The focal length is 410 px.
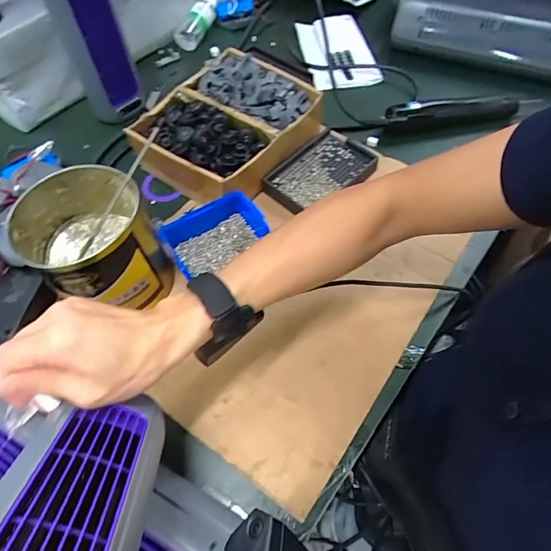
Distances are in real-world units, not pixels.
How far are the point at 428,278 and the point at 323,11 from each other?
0.594m

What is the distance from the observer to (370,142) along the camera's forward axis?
59.8 cm

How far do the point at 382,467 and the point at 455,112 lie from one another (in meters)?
0.498

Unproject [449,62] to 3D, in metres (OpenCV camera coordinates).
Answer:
(0.306, -0.375, 0.721)

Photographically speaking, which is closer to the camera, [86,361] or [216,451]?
[86,361]

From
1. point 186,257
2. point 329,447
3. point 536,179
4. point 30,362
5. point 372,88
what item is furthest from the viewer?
point 372,88

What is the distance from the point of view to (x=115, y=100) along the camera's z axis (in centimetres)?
60.4

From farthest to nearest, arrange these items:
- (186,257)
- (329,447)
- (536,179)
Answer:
(186,257) > (329,447) > (536,179)

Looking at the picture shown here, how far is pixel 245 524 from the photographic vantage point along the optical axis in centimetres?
24.4

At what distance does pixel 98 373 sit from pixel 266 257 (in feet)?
0.488

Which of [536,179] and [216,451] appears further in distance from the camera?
[216,451]

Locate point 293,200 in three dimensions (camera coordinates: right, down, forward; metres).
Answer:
(0.023, -0.096, 0.523)

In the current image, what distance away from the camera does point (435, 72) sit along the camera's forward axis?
0.708 m

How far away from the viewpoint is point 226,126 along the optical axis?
519 mm

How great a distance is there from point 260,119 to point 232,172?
0.083m

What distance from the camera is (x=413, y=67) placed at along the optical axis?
719 mm

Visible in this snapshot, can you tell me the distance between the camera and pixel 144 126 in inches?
20.79

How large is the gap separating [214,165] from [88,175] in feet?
0.460

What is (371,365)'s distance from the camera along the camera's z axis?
430 millimetres

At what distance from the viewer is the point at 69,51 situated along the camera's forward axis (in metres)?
0.545

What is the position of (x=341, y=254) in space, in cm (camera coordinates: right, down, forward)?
(5.6, -1.8, 34.9)

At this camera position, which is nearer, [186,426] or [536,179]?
[536,179]

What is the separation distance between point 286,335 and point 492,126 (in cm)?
46.9
